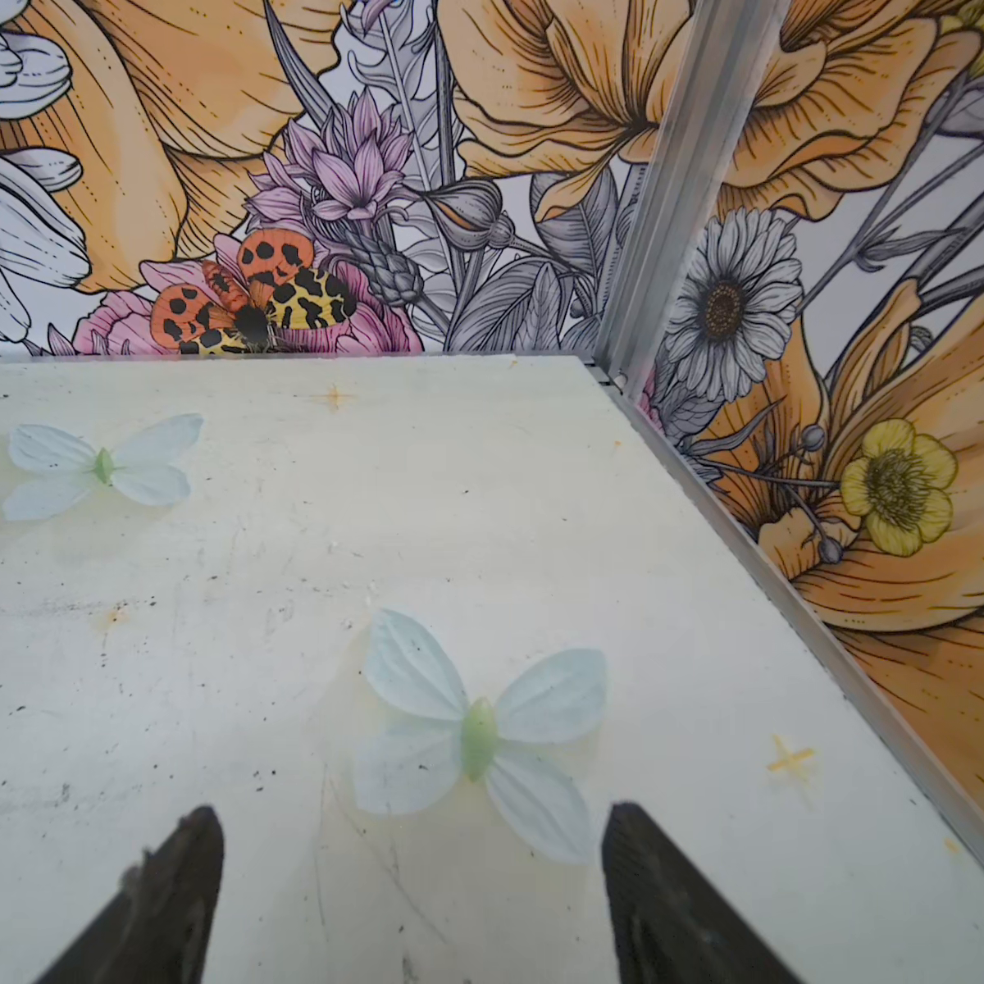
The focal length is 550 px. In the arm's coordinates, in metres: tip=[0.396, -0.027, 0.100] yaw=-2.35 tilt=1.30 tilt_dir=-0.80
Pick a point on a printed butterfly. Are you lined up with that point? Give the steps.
Printed butterfly: at (313, 301)
Going straight down, the gripper lands at: (387, 968)
Offset right in the image ≈ -0.069 m
Offset up in the image ≈ 0.383 m
Image right, in the arm's axes = (cos(yaw), sin(yaw)) = (cos(-2.35), sin(-2.35)) = (-0.703, -0.711)
Image up, in the arm's axes = (-sin(yaw), cos(yaw)) = (0.711, -0.703)
Move = offset right · image right + offset up · image up = -0.069 · (-0.703, -0.711) + 0.383 · (0.711, -0.703) = (0.321, -0.220) m
Goal = tip + move = (0.396, -0.027) + (0.321, -0.220) = (0.717, -0.247) m
Length of the move = √(0.321² + (-0.220)²) = 0.389 m
Lined up (within 0.02 m)? 0.389 ≥ 0.02, so no
